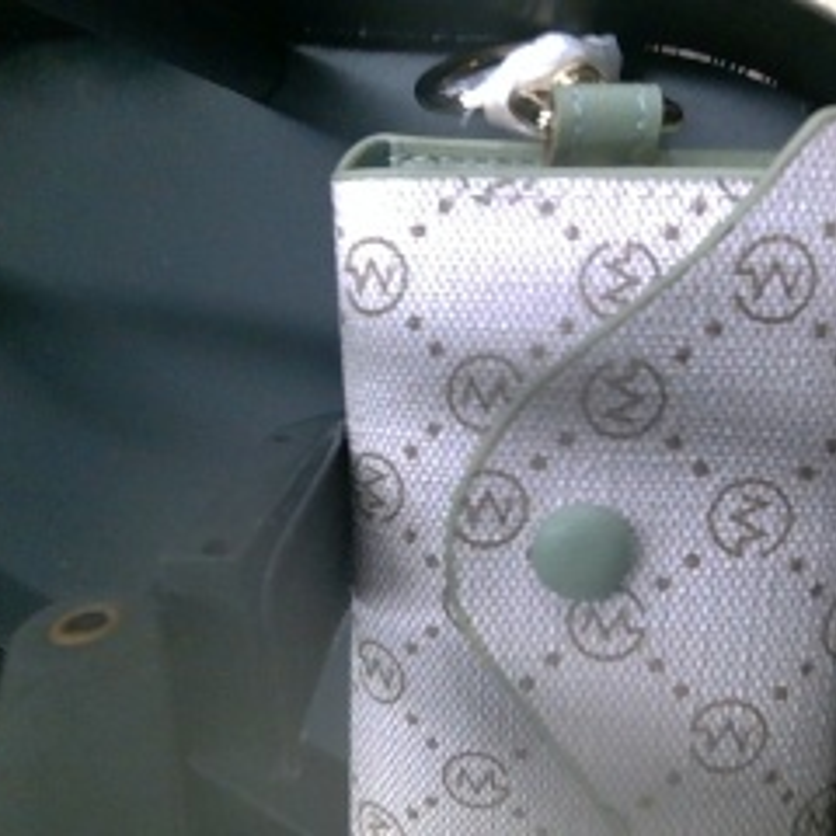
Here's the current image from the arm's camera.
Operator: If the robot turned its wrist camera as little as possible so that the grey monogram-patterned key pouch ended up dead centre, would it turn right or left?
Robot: right
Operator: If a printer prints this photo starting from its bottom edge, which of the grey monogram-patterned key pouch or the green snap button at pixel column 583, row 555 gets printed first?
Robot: the green snap button
